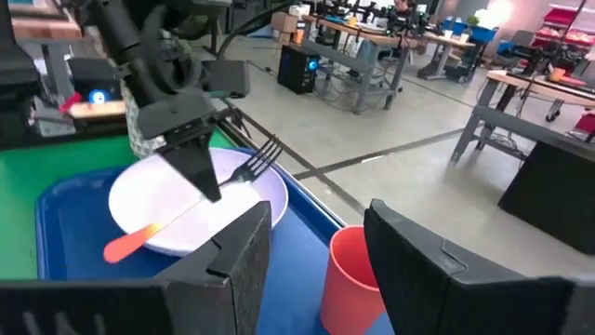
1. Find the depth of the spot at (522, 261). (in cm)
about 171.3 cm
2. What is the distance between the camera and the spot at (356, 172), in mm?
about 2251 mm
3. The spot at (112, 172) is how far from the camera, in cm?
about 47.1 cm
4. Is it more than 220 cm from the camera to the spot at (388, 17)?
yes
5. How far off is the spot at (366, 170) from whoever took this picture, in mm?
about 2300 mm
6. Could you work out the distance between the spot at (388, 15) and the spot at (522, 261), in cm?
about 269.5 cm
